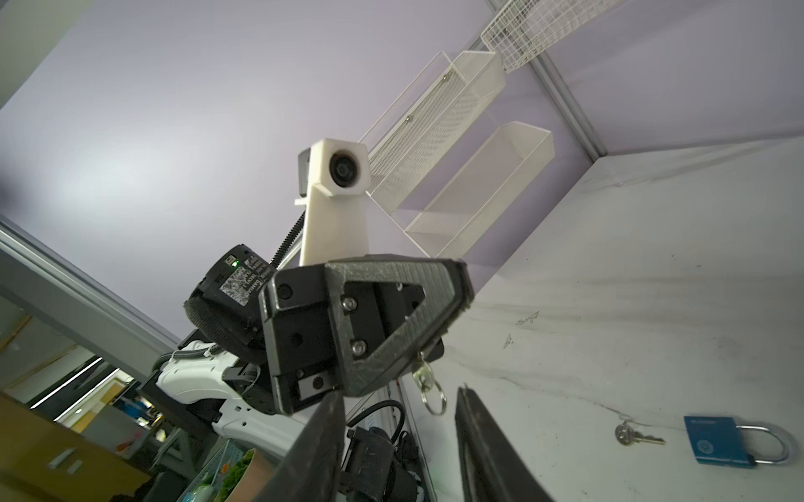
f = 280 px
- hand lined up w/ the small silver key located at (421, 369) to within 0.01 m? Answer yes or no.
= no
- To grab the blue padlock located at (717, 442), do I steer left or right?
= right
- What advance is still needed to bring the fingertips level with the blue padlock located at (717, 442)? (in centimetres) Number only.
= 8.7
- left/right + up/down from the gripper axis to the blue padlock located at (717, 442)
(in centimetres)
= 29.1 right, then 17.8 down
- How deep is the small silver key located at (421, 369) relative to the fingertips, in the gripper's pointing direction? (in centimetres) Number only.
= 3.1
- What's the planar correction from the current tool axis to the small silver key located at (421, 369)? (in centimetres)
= 1.3 right, then 2.1 down
